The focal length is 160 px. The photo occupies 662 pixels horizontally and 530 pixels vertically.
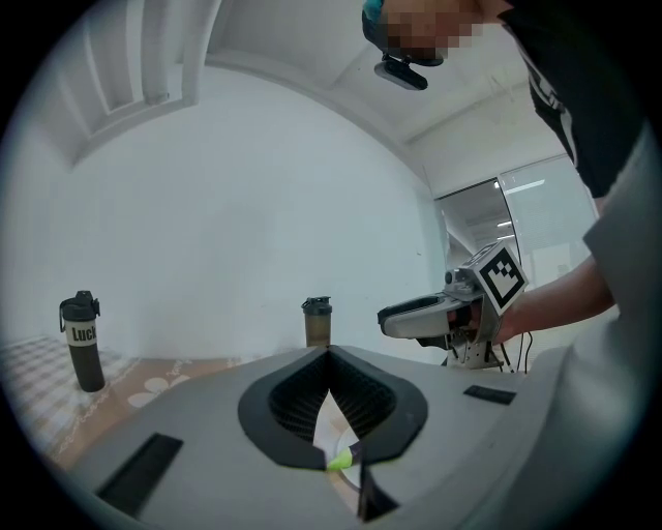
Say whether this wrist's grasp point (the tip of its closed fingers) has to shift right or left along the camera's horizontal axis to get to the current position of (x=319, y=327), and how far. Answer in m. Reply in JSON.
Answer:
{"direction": "left", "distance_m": 0.044}

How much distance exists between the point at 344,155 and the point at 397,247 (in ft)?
2.43

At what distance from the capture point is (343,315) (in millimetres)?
738

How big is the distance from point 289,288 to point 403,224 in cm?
106.6

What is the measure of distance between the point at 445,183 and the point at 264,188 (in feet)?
7.98

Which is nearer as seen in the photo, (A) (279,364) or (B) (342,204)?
(A) (279,364)

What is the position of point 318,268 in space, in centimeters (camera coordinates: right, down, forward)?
(-5.8, 1.4, 69.0)

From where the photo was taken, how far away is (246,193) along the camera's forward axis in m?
0.55

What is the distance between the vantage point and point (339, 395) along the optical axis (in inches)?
3.22

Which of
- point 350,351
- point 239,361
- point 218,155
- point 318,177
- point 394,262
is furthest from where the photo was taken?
point 394,262

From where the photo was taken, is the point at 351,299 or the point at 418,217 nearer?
the point at 351,299

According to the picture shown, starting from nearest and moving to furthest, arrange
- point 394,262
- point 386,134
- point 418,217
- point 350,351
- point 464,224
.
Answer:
point 350,351 < point 394,262 < point 418,217 < point 386,134 < point 464,224

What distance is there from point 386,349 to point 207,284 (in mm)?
1003

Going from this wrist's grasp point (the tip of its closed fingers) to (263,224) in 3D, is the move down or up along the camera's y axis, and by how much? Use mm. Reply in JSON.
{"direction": "up", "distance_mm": 217}

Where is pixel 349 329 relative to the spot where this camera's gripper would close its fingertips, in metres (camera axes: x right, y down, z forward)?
(0.082, 0.268, 0.633)

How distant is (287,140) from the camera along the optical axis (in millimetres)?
674

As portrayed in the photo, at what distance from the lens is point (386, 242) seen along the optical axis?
1.01 meters

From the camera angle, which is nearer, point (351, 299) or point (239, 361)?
point (239, 361)

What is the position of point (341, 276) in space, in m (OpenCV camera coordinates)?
(0.053, 0.056, 0.759)

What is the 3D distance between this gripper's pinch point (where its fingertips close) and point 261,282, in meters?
0.51

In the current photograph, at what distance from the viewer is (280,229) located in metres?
0.61

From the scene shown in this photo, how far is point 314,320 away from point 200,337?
395 millimetres

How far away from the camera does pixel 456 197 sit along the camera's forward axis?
1.88 meters

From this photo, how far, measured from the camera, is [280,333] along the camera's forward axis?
1.827 feet

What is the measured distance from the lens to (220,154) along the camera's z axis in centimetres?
48.7

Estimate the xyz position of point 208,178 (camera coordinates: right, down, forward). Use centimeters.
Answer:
(-47.1, -33.5, 46.1)

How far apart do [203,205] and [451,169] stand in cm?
277.9
